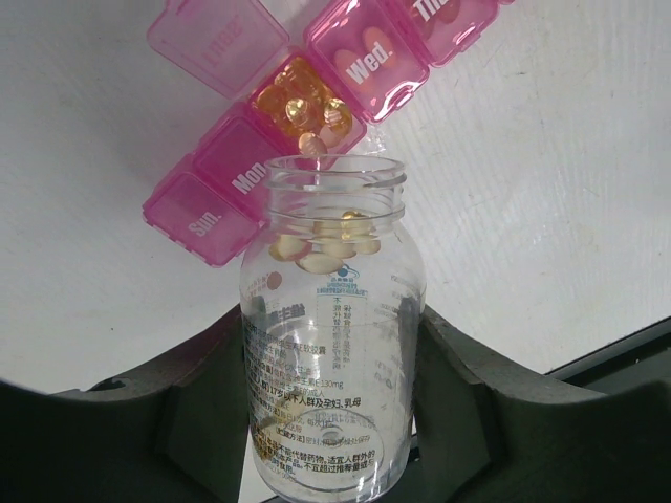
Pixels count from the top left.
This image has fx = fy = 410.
please estimate depth for the spot at pixel (22, 45)
(in mm)
Answer: 133mm
please estimate depth for the spot at pixel (626, 361)
(in mm)
Answer: 310mm
please estimate depth for the spot at pixel (446, 194)
(in mm)
Answer: 196mm
please estimate depth for the spot at pixel (277, 213)
(in mm)
Answer: 95mm
please estimate depth for the spot at pixel (132, 48)
(in mm)
Answer: 139mm
please estimate depth for the spot at pixel (582, 316)
(in mm)
Answer: 270mm
Depth of the spot at pixel (385, 17) from the viewer? (in mm)
Answer: 128mm
